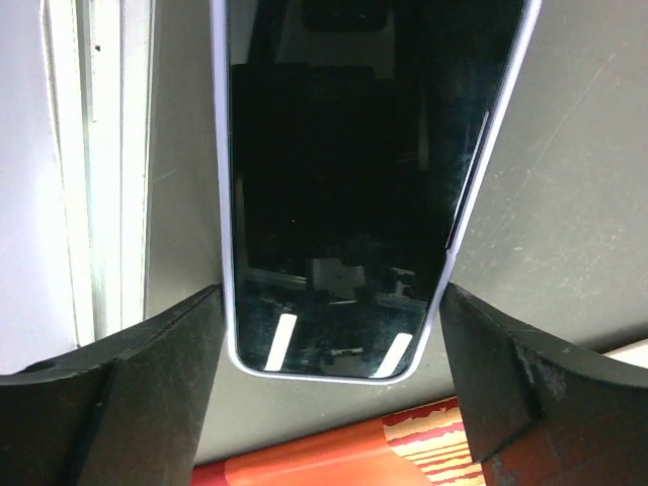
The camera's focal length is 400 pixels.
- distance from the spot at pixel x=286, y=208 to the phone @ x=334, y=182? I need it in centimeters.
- 1.7 cm.
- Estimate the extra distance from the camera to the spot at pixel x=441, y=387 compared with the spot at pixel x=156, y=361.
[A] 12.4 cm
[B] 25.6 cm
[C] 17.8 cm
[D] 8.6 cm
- [D] 8.6 cm
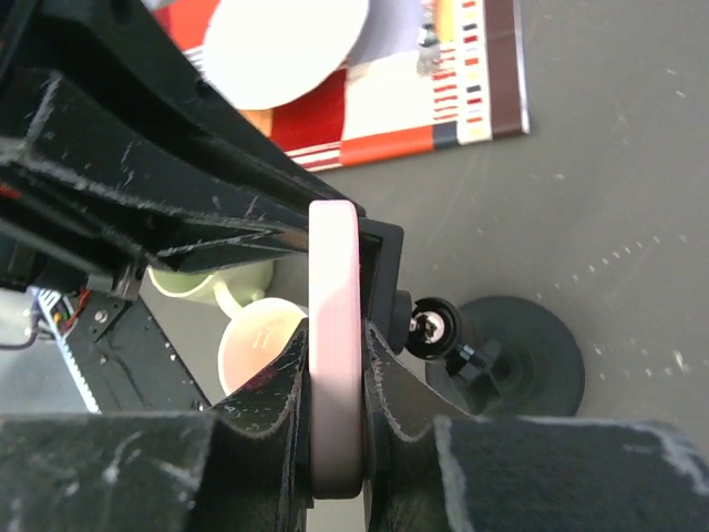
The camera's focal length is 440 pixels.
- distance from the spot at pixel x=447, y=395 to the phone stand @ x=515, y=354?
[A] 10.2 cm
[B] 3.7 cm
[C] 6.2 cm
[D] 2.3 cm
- [C] 6.2 cm
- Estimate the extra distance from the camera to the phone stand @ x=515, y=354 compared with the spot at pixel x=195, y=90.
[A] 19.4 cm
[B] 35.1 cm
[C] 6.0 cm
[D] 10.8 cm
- [A] 19.4 cm
